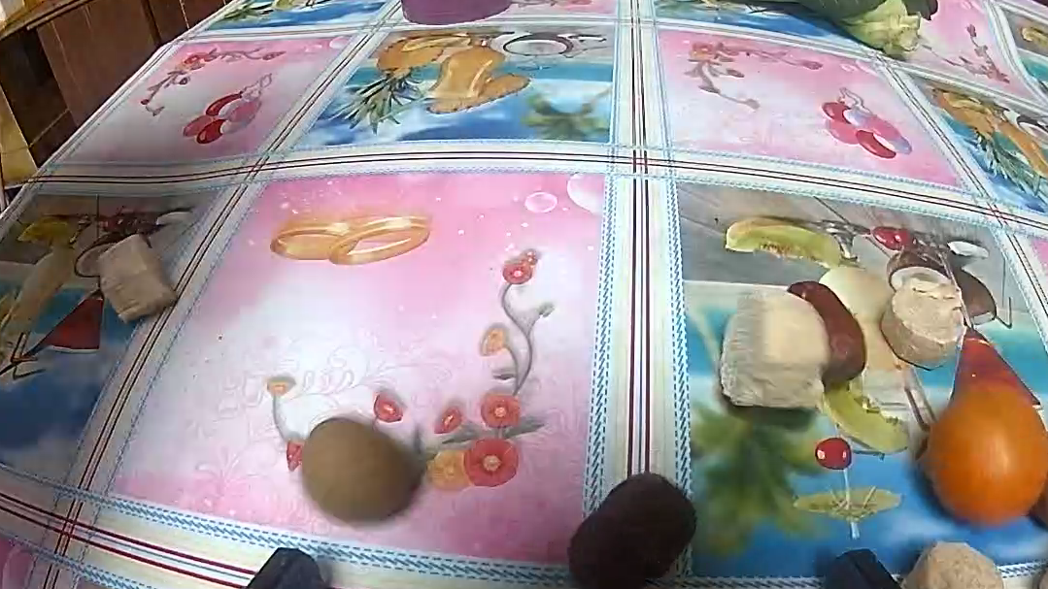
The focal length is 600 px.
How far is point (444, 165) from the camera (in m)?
0.193
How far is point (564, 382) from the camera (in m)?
0.141
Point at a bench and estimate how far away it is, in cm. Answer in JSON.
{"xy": [427, 325], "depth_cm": 15.1}
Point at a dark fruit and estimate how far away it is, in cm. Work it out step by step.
Location: (631, 533)
Edge pixels: (597, 506), (665, 574)
Size in pixels = √((665 - 597)² + (574 - 506)²) = 96 px
True size ≈ 1.8 cm
Distance from the camera = focal length · true size / size in pixels = 600 · 1.8 / 96 = 11.2 cm
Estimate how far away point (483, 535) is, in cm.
11.9
